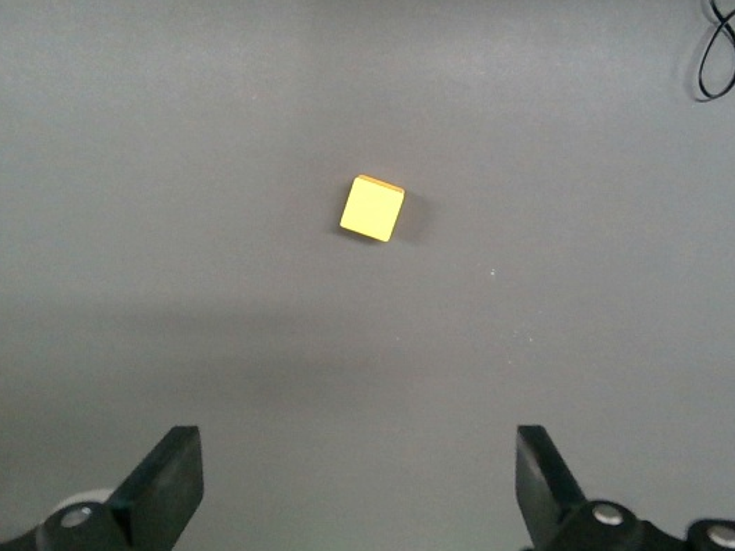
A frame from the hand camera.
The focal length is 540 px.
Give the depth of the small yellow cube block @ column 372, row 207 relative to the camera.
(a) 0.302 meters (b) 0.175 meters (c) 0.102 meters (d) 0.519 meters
(d) 0.519 meters
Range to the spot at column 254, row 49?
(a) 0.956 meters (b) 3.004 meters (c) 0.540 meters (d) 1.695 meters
(c) 0.540 meters
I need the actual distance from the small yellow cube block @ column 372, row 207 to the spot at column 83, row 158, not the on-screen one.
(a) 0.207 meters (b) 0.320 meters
(b) 0.320 meters
